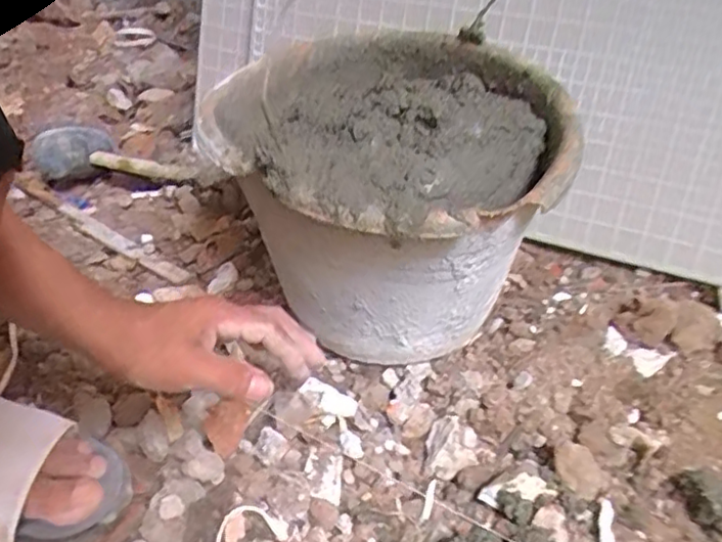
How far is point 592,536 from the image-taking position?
0.453 metres

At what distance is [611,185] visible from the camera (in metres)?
0.626

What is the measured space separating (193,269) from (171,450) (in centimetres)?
21.2

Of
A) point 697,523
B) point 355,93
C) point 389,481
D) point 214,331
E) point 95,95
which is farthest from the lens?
point 95,95

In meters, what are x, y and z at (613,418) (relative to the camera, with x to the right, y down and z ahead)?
(0.194, 0.114, 0.509)

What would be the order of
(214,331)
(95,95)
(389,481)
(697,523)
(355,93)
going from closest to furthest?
(214,331) < (697,523) < (389,481) < (355,93) < (95,95)

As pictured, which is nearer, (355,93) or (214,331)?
(214,331)

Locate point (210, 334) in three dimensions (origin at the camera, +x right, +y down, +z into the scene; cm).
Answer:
(-9.4, 4.0, 41.4)

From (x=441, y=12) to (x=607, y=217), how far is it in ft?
0.842

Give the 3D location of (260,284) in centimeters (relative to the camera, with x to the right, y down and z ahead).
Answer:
(-10.1, 1.4, 66.2)

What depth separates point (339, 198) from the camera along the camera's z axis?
0.410m

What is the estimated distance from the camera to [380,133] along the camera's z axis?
0.491 meters

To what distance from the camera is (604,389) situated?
0.527 m

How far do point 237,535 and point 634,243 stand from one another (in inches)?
17.22

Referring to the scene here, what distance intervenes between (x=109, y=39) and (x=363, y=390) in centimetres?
83.5

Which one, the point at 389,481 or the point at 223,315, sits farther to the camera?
the point at 389,481

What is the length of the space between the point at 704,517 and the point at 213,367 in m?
0.347

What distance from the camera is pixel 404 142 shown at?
0.482m

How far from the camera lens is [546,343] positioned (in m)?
0.560

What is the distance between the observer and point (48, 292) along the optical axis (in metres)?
0.405

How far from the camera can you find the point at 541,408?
52.1 centimetres

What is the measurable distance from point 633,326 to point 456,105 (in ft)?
0.759

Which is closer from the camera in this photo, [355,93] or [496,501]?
[496,501]
